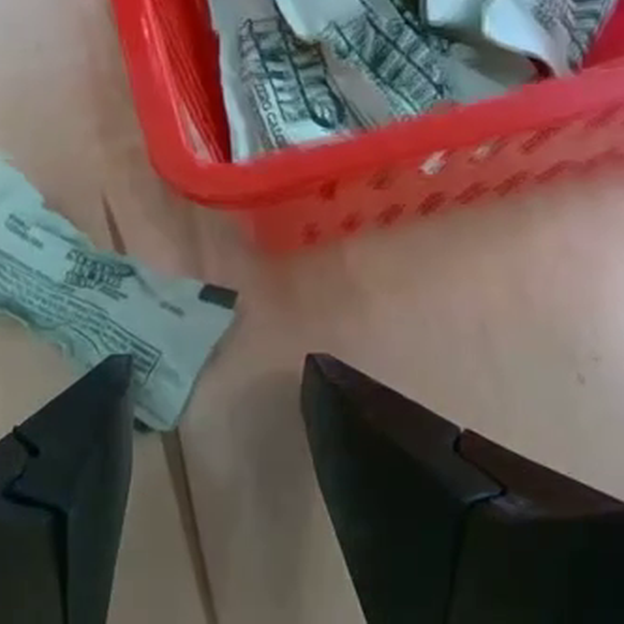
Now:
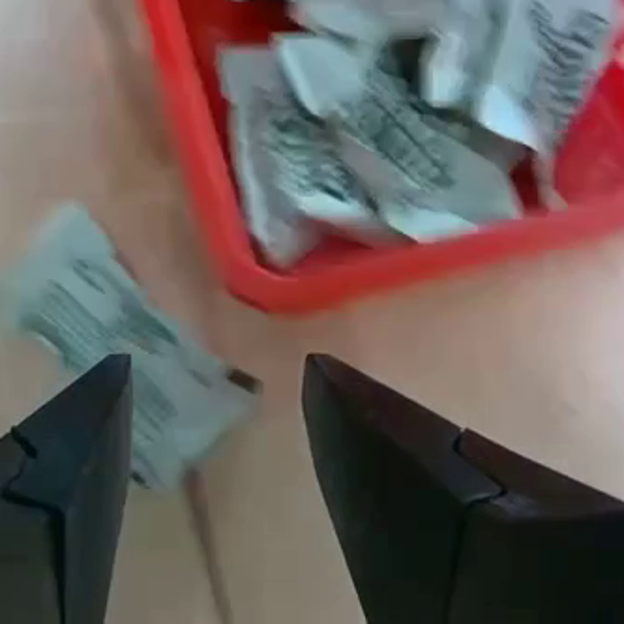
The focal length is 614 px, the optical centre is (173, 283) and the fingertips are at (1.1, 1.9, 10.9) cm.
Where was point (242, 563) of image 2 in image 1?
[225, 522]
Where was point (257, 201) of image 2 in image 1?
[240, 132]
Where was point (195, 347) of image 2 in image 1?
[163, 276]
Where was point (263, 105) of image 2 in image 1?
[252, 37]
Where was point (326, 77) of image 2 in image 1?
out of view
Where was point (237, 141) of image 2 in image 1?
[220, 71]
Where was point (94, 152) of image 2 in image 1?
[78, 98]
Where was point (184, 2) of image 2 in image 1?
out of view
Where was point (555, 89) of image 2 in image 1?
[574, 3]
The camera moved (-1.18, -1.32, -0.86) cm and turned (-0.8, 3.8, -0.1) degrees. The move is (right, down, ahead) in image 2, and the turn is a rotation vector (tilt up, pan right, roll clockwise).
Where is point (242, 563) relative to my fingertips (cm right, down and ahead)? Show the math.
In image 1: (225, 522)
Lens distortion: small
Corrected for the turn = (225, 522) rotated by (0.8, -3.8, 0.1) degrees = (184, 511)
Parallax in x = 184 - 242 = -58 px
Pixels from centre = 184 - 173 = 11 px
Depth = (focal length * move right - pixels from centre * move ahead) / parallax = (614 * (-1.18) - 11 * (-0.86)) / (-58) = (-724.52 - (-9.46)) / (-58) = -715.06 / (-58) = 12.3 cm
Right of the camera = (x - centre x) * depth / focal length = (242 - 173) * 12.3 / 614 = 1.4 cm
Down from the camera = (y - centre y) * depth / focal length = (563 - 283) * 12.3 / 614 = 5.6 cm
Offset = (right, down, depth) - fingertips = (1.4, 5.6, 12.3) - (1.1, 1.9, 10.9) = (0.3, 3.7, 1.4) cm
Between the fingers? no
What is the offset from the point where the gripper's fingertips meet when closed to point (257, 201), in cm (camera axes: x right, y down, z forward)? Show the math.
In image 1: (240, 132)
Lens distortion: small
Corrected for the turn = (240, 132) rotated by (0.8, -3.8, 0.1) degrees = (199, 124)
Parallax in y = 124 - 201 = -77 px
Pixels from centre = 124 - 283 = -159 px
Depth = (focal length * move down - pixels from centre * move ahead) / parallax = (614 * (-1.32) - (-159) * (-0.86)) / (-77) = (-810.48 - 136.74) / (-77) = -947.22 / (-77) = 12.3 cm
Right of the camera = (x - centre x) * depth / focal length = (257 - 173) * 12.3 / 614 = 1.7 cm
Down from the camera = (y - centre y) * depth / focal length = (201 - 283) * 12.3 / 614 = -1.6 cm
Offset = (right, down, depth) - fingertips = (1.7, -1.6, 12.3) - (1.1, 1.9, 10.9) = (0.6, -3.5, 1.4) cm
Between the fingers? no
